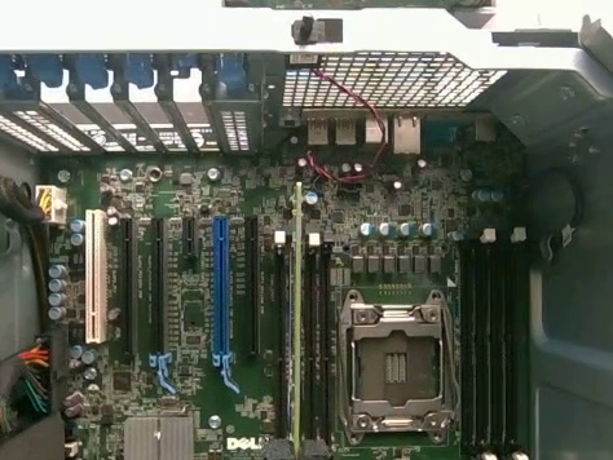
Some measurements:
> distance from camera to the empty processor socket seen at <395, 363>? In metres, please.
0.339 m from the camera.
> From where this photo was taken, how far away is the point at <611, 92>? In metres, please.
Its depth is about 0.226 m.
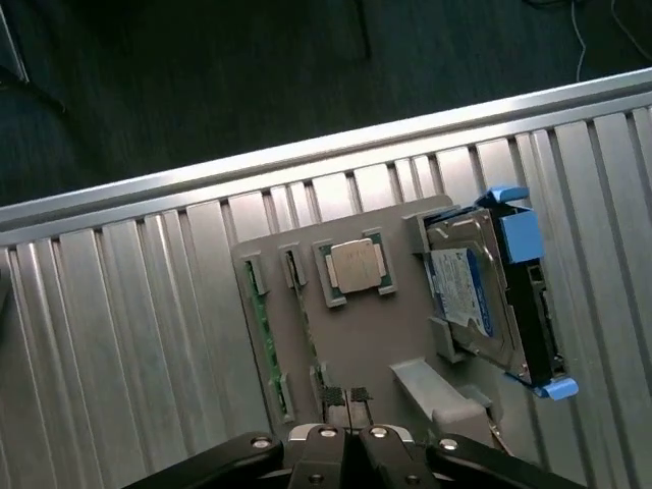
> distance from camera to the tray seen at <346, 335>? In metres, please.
0.363 m from the camera.
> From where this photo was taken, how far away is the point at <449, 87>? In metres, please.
Its depth is about 1.251 m.
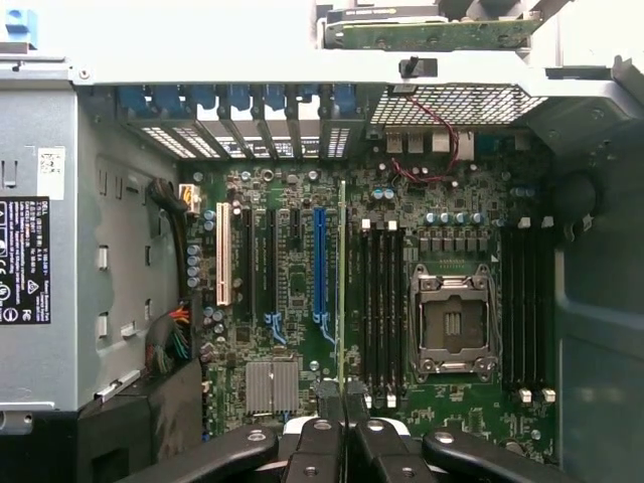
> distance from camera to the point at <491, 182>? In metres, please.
0.350 m from the camera.
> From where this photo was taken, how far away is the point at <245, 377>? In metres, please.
Its depth is about 0.344 m.
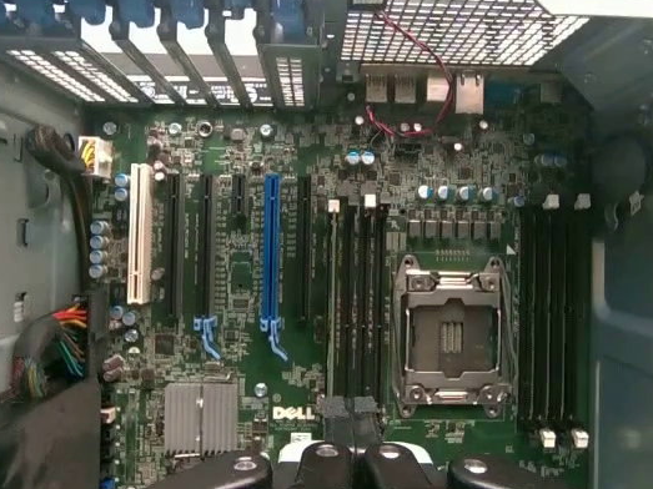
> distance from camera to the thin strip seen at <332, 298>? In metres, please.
0.314 m from the camera.
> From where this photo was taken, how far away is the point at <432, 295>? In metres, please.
Its depth is about 0.310 m.
